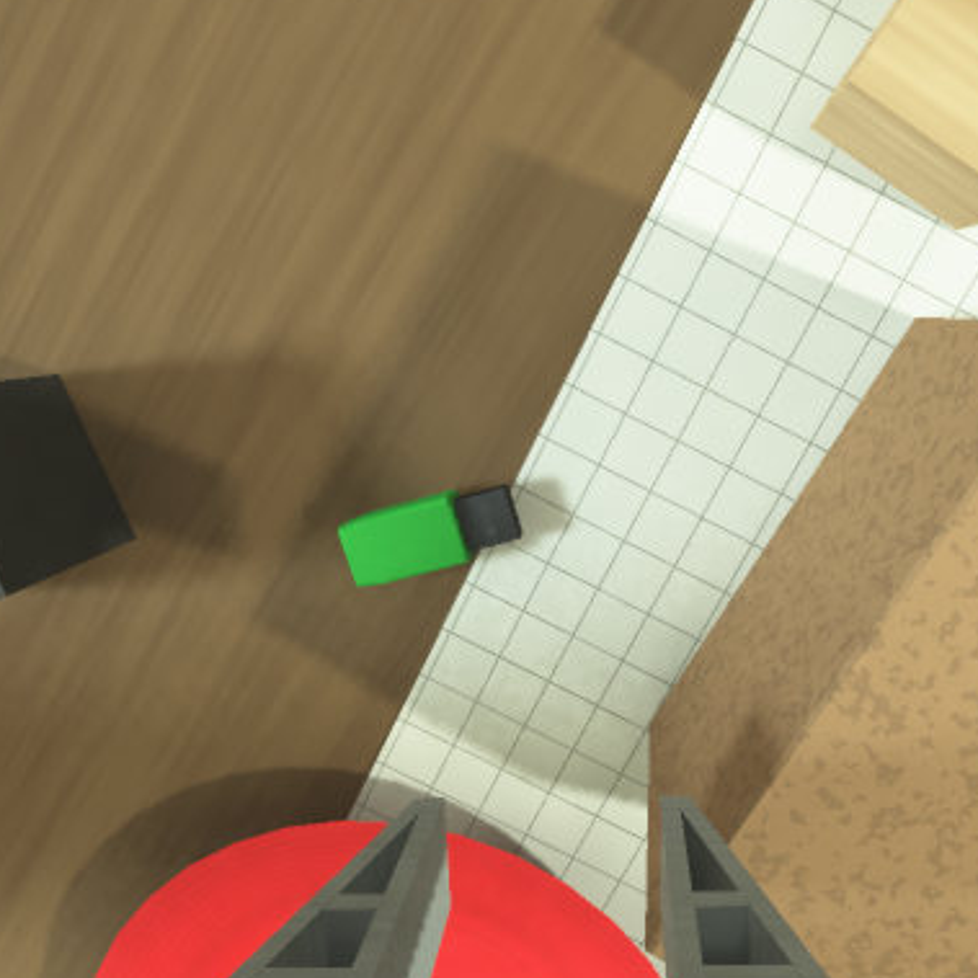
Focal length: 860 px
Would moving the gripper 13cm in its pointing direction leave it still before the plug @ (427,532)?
No.
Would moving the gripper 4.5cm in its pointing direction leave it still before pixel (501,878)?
Yes.
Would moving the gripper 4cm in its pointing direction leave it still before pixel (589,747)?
Yes.
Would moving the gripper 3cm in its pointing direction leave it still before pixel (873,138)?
Yes.
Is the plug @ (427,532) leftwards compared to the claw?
Yes.
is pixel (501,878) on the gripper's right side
No.
